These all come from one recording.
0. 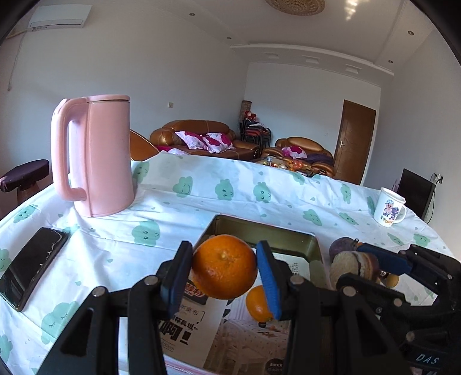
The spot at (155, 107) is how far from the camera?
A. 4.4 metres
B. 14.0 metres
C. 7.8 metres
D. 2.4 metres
D.
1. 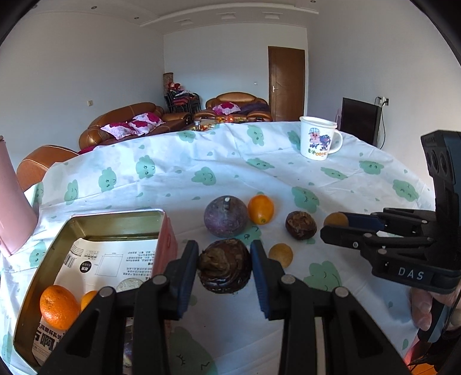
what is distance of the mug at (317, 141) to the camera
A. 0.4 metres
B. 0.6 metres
A.
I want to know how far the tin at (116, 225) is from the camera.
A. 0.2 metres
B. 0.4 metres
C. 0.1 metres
A.
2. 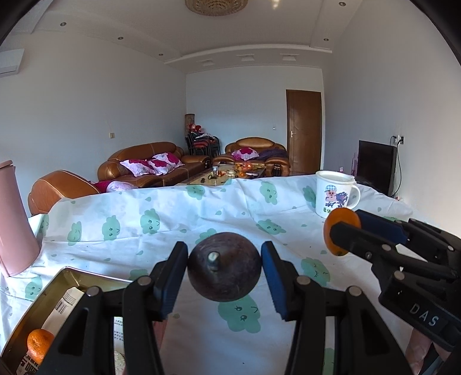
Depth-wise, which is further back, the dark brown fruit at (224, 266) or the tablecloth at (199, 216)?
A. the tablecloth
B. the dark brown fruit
A.
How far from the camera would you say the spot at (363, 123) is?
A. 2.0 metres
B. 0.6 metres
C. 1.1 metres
A.
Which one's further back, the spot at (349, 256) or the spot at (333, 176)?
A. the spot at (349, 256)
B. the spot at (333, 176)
B.
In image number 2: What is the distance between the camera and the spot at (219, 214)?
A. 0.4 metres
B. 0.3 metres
A.
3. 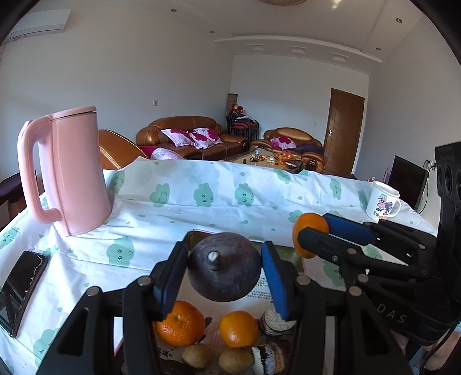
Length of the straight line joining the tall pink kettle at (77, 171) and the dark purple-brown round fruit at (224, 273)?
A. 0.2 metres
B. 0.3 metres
B.
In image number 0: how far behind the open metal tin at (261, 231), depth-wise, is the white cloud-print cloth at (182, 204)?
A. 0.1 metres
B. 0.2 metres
A.
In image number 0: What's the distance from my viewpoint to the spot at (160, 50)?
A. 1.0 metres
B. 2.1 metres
B.
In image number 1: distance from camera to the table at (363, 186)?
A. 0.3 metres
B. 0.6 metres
A.
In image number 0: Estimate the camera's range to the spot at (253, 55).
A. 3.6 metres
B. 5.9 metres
A.
